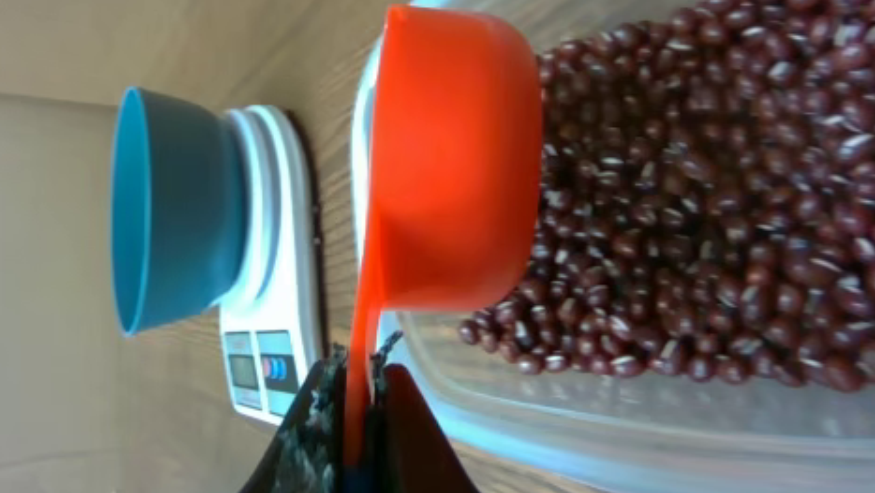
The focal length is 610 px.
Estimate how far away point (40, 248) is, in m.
1.055
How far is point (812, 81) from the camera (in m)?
0.128
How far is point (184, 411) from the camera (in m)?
0.675
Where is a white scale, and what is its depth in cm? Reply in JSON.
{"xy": [270, 321], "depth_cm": 39.4}
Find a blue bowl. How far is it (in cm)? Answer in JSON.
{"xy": [178, 194], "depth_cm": 35.1}
